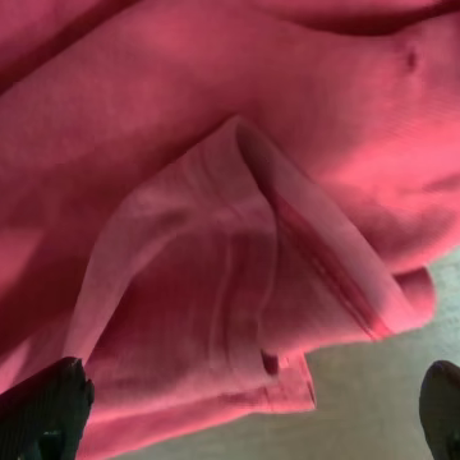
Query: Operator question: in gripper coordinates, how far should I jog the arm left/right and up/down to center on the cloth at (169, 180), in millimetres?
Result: Go 23 millimetres to the left and 37 millimetres up.
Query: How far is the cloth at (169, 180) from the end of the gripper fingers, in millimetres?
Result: I'd put it at 55 millimetres.
